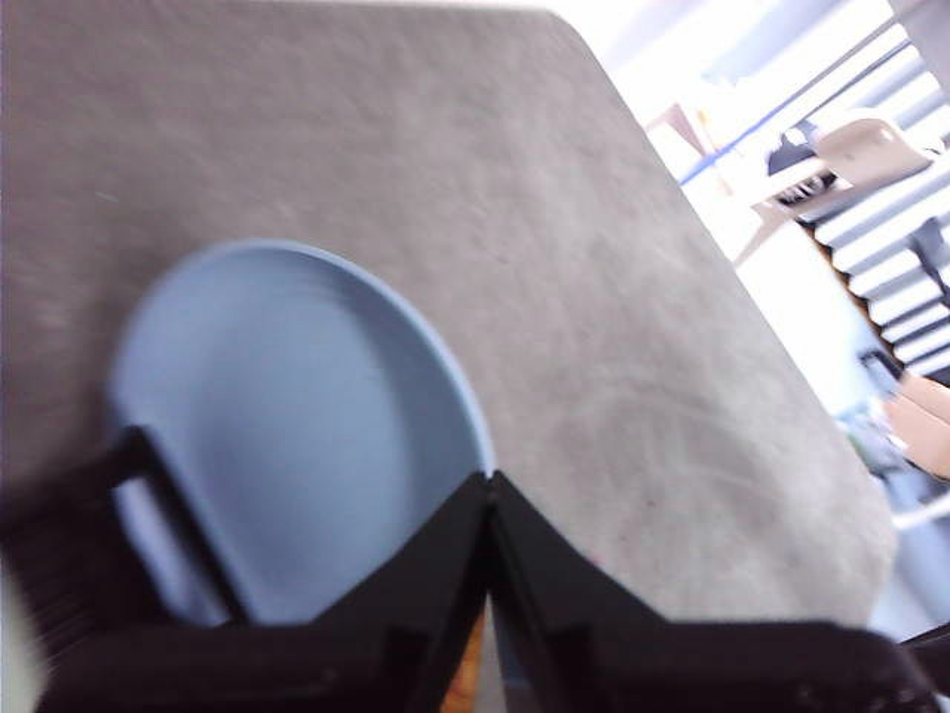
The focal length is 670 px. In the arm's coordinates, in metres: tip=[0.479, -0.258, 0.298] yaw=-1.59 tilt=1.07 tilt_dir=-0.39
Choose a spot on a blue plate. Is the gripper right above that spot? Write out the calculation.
Blue plate: at (284, 431)
Going straight down, the gripper lands at: (168, 705)
Gap right in the image ≈ 0.006 m
Gap up in the image ≈ 0.103 m
Image right, in the arm's axes = (cos(yaw), sin(yaw)) = (cos(-1.59), sin(-1.59)) = (-0.019, -1.000)
Image up, in the arm's axes = (-sin(yaw), cos(yaw)) = (1.000, -0.019)
Move = gap right * image right + gap up * image up = 0.006 * (-0.019, -1.000) + 0.103 * (1.000, -0.019) = (0.103, -0.008) m
Goal = tip + move = (0.479, -0.258) + (0.103, -0.008) = (0.582, -0.266) m
Length of the move = sqrt(0.103^2 + (-0.008)^2) = 0.103 m
Lined up (within 0.02 m)? 0.103 >= 0.02, so no
